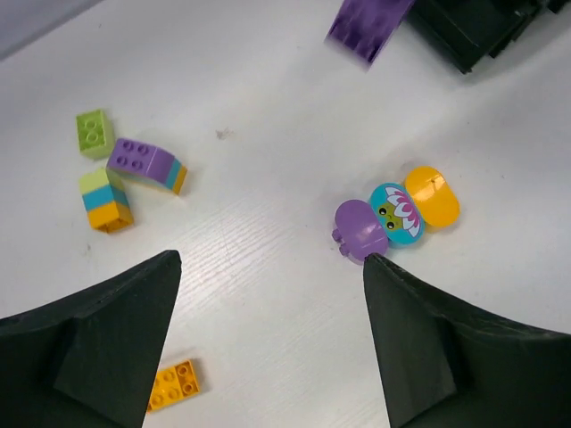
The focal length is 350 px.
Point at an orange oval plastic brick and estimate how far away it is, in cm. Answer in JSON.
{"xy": [434, 200], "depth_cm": 33.0}
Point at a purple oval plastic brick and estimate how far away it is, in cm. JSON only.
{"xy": [359, 231], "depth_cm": 32.8}
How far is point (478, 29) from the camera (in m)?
0.34
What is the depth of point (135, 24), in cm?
43.7
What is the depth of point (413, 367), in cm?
9.1
